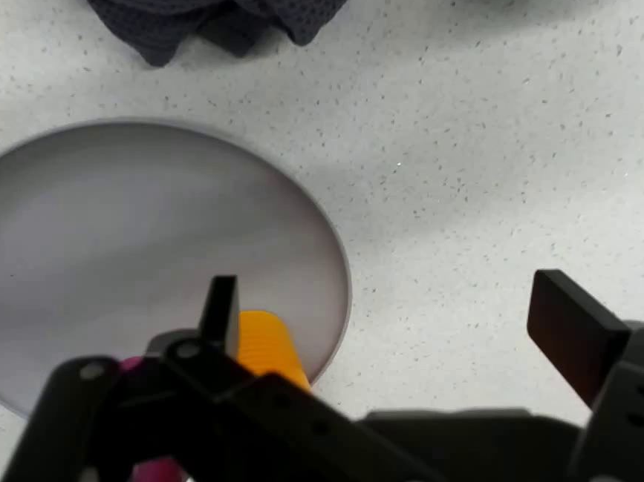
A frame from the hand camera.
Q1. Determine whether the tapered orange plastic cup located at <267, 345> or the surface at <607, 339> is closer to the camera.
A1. surface at <607, 339>

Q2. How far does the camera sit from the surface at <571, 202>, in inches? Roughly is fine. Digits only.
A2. 15

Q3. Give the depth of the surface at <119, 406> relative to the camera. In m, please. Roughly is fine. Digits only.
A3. 0.10

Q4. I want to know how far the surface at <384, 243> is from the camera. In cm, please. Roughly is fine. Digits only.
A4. 37

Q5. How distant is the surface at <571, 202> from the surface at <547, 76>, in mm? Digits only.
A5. 93

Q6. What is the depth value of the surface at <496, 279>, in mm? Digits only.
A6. 398

